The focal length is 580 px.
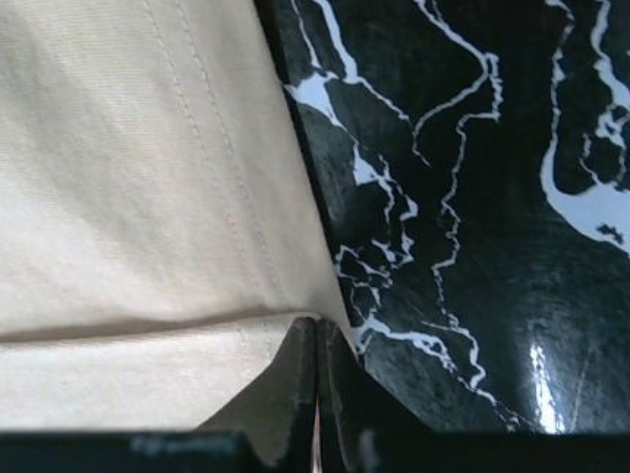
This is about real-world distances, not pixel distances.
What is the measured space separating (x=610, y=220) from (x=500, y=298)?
31 mm

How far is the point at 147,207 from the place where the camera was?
14.5 centimetres

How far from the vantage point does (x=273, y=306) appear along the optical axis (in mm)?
152

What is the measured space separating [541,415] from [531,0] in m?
0.108

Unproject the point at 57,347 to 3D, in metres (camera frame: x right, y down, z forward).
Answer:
(-0.080, 0.035, 0.177)

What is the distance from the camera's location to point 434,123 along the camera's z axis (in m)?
0.120

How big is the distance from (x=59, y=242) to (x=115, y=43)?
6.0 centimetres

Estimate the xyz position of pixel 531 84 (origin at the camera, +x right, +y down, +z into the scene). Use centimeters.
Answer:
(4.2, -3.0, 11.2)

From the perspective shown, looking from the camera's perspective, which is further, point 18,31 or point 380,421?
point 18,31

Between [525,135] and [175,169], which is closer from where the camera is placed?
[525,135]

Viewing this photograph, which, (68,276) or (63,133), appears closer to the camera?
(63,133)

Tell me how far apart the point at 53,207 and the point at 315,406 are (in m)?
0.096

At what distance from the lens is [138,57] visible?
12.4cm

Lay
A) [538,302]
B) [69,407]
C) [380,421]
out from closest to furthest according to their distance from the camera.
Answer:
[380,421] → [538,302] → [69,407]

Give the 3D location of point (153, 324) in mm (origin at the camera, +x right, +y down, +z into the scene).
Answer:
(-46, 25, 164)

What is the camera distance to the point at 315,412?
92 mm

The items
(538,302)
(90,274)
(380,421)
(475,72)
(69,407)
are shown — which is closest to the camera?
(380,421)

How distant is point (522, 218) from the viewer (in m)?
0.127

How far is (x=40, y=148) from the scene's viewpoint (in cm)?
14.2

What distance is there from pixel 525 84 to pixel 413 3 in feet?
0.088

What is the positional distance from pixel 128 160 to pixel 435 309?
84mm

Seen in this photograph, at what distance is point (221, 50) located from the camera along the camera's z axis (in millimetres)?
119

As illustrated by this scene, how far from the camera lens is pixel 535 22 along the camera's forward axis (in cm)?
10.6
